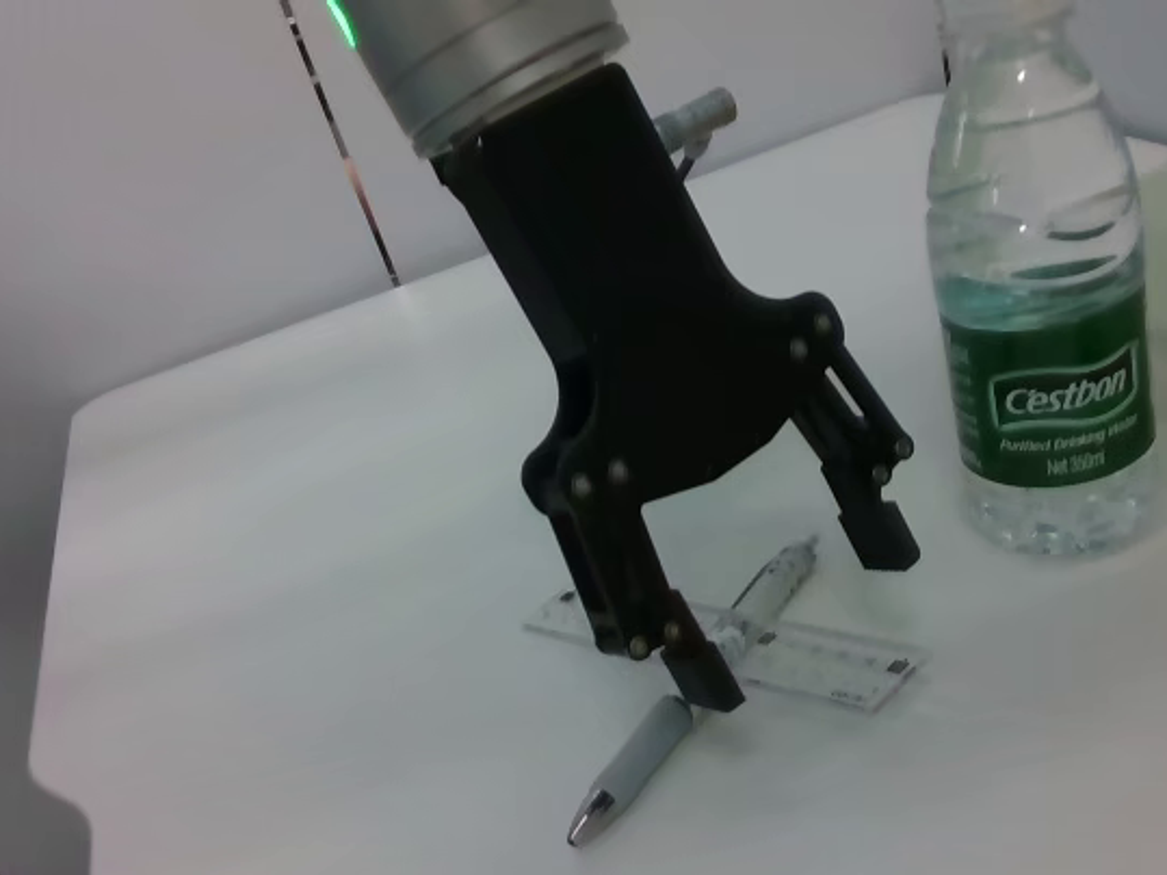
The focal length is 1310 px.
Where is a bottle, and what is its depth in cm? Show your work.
Location: (1046, 349)
Endpoints: (935, 282), (1144, 270)
Apparent size = sqrt((1144 - 935)^2 + (282 - 270)^2) = 209 px
Physical size ≈ 5.7 cm
Distance from the camera = focal length * physical size / apparent size = 1310 * 5.7 / 209 = 35.7 cm
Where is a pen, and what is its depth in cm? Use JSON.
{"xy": [678, 726], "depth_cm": 37.8}
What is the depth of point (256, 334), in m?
0.82
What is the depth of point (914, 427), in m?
0.51
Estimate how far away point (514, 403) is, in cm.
62.7
